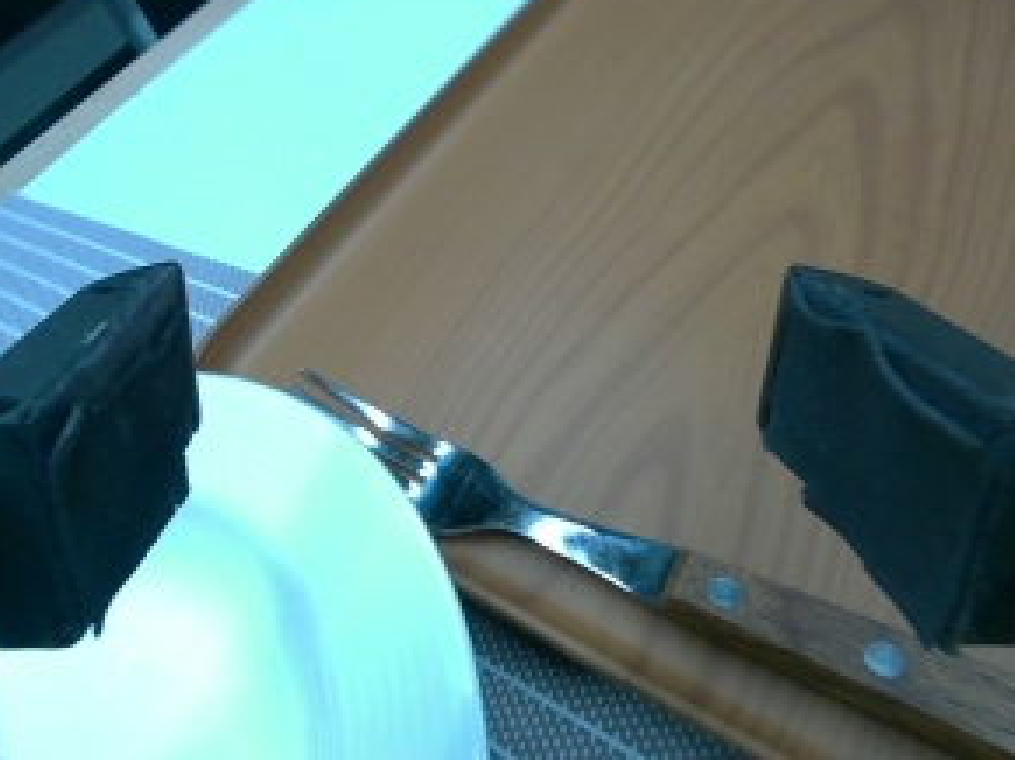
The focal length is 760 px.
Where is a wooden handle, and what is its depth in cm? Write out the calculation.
Location: (974, 709)
Opposite edges: (848, 703), (878, 624)
Apparent size = √((878 − 848)² + (703 − 624)²) = 85 px
Actual size ≈ 1.5 cm
Distance from the camera = focal length × actual size ÷ apparent size = 760 × 1.5 ÷ 85 = 13.4 cm
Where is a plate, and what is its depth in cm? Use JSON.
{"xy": [278, 649], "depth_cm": 15.9}
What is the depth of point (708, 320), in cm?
19.7
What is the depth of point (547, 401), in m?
0.197
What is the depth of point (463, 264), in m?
0.242
